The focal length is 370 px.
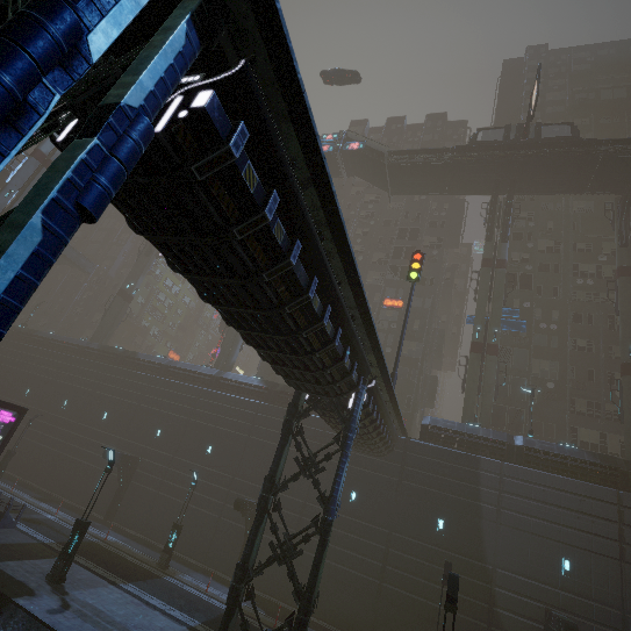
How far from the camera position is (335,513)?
1330cm

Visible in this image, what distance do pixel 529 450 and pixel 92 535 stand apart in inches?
1146

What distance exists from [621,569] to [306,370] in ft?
72.8

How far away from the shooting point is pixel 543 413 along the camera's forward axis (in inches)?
1368

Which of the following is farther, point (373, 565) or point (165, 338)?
point (165, 338)

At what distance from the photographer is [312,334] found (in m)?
10.2

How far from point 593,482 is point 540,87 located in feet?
179

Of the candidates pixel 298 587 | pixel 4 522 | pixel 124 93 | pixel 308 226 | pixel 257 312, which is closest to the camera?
pixel 124 93

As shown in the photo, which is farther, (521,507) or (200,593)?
(521,507)

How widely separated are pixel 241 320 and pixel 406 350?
3407cm

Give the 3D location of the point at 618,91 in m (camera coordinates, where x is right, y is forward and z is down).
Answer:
(39.13, 49.47, -28.94)

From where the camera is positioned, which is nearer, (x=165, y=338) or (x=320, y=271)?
(x=320, y=271)

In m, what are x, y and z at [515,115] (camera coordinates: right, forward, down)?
(28.52, 54.33, -28.54)

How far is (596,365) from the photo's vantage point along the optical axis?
1398 inches

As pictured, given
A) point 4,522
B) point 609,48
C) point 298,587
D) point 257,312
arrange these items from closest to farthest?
point 257,312 < point 298,587 < point 4,522 < point 609,48

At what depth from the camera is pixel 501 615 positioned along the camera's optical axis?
20.4 meters

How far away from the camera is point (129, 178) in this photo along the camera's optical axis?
576 centimetres

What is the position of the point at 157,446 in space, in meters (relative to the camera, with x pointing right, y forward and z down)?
(-13.58, 31.40, 11.28)

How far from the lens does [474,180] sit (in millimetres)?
37411

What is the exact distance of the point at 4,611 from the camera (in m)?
13.0

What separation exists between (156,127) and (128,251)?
66364 mm

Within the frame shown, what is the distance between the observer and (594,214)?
142 feet

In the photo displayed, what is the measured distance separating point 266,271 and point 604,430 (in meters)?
37.9
